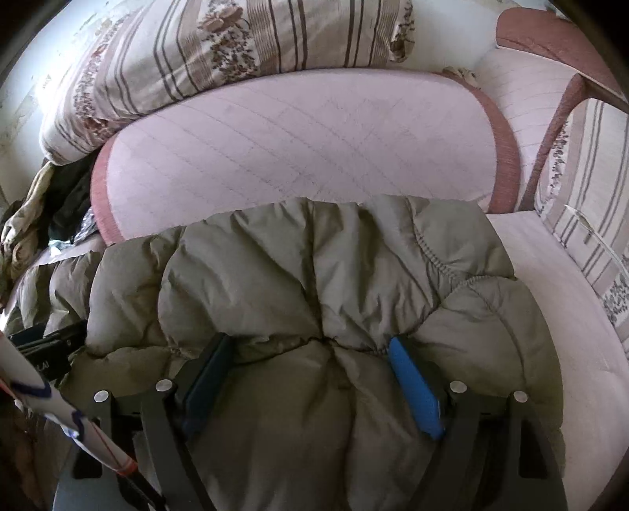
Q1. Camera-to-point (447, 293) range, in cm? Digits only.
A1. 11.9

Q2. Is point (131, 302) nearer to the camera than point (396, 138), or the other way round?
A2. point (131, 302)

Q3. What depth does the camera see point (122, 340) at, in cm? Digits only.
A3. 10.7

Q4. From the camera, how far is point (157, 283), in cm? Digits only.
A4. 12.7

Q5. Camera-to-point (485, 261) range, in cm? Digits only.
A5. 11.4

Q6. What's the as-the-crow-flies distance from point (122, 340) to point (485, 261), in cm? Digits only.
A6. 21.8

